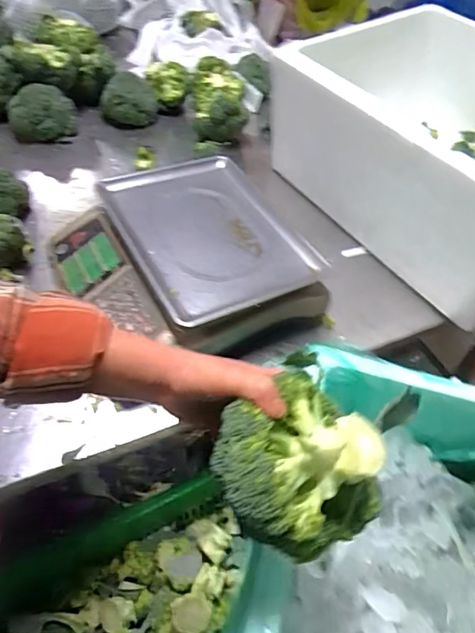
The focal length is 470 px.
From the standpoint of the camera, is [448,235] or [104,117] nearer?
[448,235]

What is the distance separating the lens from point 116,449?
23.75 inches

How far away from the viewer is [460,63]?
893mm

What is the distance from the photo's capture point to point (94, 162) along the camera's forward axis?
979mm

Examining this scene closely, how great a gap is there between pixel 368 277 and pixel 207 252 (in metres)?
0.316

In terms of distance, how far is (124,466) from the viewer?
3.808 feet

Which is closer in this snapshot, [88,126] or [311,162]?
[311,162]

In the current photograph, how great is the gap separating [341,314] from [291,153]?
391 mm

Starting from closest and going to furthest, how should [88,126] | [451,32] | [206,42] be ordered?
[451,32]
[88,126]
[206,42]

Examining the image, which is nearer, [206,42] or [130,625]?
[130,625]

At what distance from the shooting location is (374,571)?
0.588m

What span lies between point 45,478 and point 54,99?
749 millimetres

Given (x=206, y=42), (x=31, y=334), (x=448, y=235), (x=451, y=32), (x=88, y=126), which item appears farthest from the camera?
(x=206, y=42)

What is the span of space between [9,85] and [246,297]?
2.465ft

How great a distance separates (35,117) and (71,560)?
2.676 ft

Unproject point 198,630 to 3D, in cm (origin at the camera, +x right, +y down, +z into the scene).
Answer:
(-5.3, 43.7, 69.4)

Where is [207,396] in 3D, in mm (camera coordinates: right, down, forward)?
(-24, 63, 388)

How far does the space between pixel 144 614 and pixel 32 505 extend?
459 millimetres

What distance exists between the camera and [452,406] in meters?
0.621

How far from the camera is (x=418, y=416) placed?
649 mm

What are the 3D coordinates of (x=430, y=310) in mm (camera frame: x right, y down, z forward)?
(332, -12, 797)

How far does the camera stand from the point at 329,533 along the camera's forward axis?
372mm

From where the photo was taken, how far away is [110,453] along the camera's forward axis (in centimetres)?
60.3
